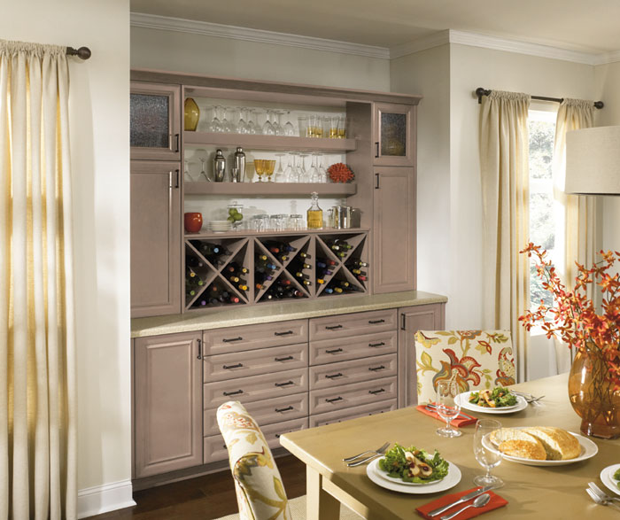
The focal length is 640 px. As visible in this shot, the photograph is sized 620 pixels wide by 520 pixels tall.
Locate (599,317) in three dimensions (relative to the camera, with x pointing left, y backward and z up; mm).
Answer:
(-889, -1954, -177)

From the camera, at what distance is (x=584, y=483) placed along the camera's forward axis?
5.80 ft

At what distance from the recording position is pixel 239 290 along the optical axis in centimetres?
397

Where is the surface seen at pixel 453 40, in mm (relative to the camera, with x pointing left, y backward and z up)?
(-960, -4238, 1465)

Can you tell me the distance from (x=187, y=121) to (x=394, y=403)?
2.24m

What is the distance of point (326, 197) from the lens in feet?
15.0

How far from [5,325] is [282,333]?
60.8 inches

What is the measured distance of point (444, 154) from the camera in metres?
4.35

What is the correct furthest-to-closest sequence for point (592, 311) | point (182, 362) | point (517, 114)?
point (517, 114), point (182, 362), point (592, 311)

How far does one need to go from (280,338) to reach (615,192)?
227 cm

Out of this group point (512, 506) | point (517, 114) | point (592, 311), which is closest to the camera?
point (512, 506)

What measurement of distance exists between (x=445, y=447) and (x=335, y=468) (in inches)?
15.4

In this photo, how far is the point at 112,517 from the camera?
3105 millimetres

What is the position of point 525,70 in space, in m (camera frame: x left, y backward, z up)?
(-1.57, -4.64, 1.38)

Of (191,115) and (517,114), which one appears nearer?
(191,115)

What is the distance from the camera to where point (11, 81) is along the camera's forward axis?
2.76m

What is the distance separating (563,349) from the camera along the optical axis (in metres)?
5.00

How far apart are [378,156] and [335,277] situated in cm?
90

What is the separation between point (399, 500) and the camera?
1667 millimetres

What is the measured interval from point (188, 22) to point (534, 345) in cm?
343

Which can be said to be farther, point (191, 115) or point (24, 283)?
point (191, 115)

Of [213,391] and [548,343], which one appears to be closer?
[213,391]

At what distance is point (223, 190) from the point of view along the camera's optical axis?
3973 millimetres
